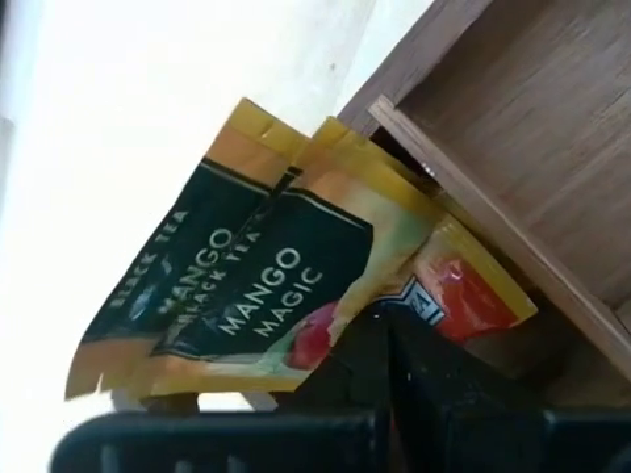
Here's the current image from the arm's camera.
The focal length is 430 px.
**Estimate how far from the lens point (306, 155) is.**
8.4 centimetres

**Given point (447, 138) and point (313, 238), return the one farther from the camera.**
point (447, 138)

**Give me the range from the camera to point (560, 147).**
10.2 centimetres

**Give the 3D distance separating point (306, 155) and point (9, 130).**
18.1 centimetres

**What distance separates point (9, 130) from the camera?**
19.9 centimetres

